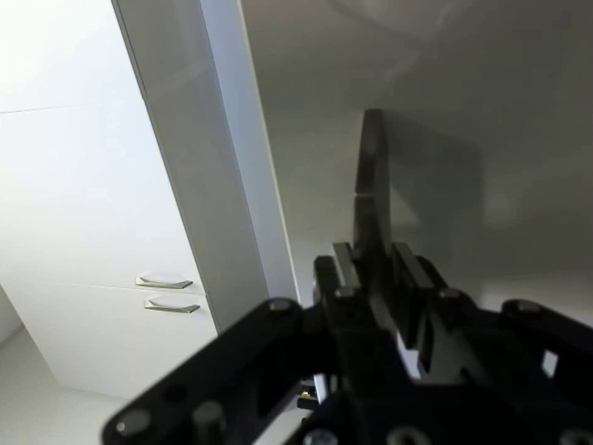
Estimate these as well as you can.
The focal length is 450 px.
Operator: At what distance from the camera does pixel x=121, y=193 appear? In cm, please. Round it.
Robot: 107 centimetres
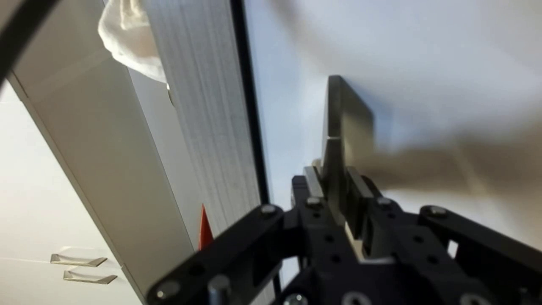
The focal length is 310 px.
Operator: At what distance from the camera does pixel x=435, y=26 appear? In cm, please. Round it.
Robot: 12 centimetres
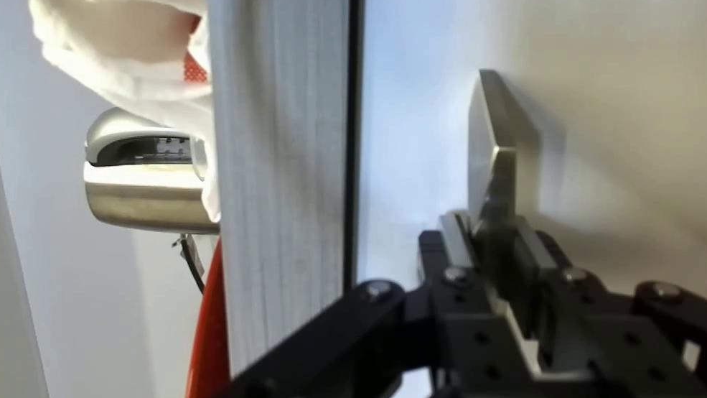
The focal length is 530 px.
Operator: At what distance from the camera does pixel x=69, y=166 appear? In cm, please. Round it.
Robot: 79 centimetres
